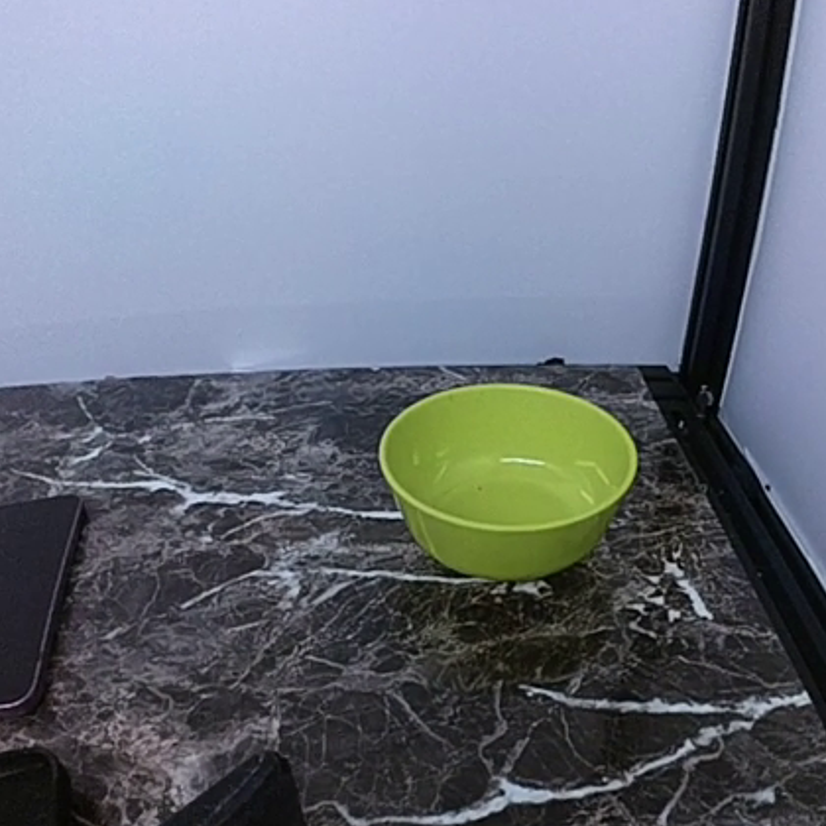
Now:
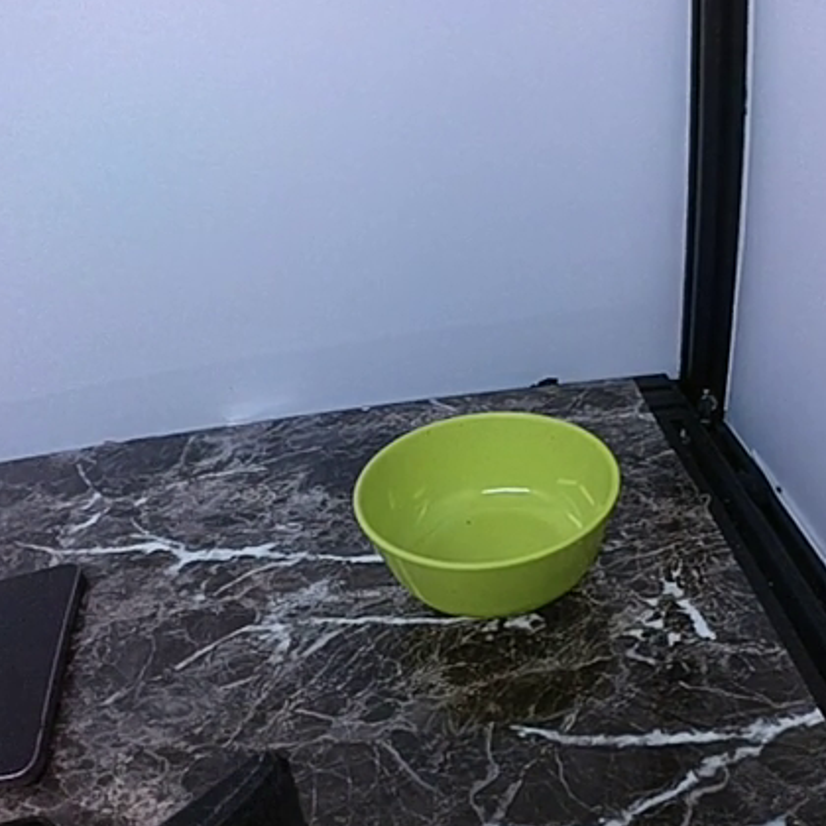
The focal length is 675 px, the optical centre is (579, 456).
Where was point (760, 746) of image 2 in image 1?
[752, 721]
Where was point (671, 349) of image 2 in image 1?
[674, 343]
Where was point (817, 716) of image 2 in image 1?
[804, 698]
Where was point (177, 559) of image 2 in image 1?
[183, 499]
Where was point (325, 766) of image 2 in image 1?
[335, 712]
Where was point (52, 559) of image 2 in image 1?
[50, 489]
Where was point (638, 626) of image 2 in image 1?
[640, 601]
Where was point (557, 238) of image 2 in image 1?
[579, 224]
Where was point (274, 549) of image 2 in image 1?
[283, 498]
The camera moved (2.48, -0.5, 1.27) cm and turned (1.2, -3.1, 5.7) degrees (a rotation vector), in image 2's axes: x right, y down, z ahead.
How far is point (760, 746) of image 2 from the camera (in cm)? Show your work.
Match in image 1: (752, 721)
Lens distortion: too large to triangulate
Depth ≈ 22.5 cm
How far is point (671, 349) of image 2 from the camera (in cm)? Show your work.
Match in image 1: (674, 343)
Lens distortion: small
With the camera's turn undone = (674, 343) rotated by (-1.2, 3.1, -5.7) degrees = (700, 346)
Disparity in x = 700 − 671 = 29 px
Pixels from centre = 700 − 579 = 121 px
Depth = (focal length × move right − pixels from centre × move ahead) ÷ disparity = (675 × 2.48 − 121 × 1.27) ÷ 29 = (1674 − 153.67) ÷ 29 = 1520.33 ÷ 29 = 52.4 cm
